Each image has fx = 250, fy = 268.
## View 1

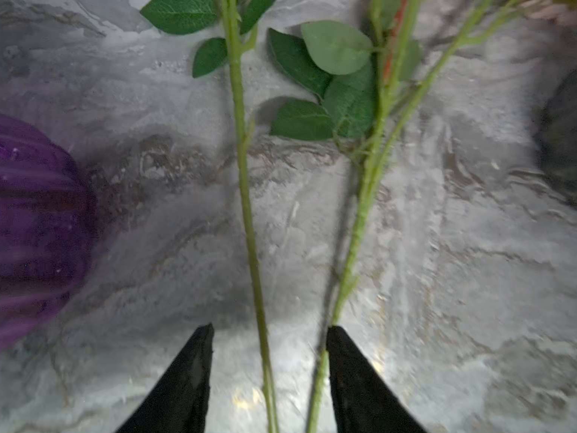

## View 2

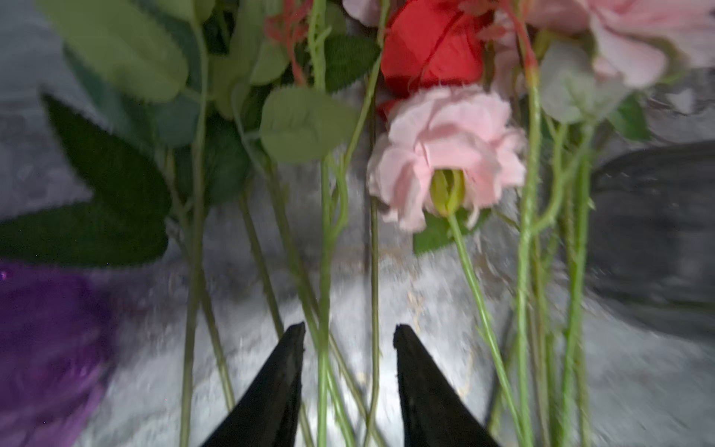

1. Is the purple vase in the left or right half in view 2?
left
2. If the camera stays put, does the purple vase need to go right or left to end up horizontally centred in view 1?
right
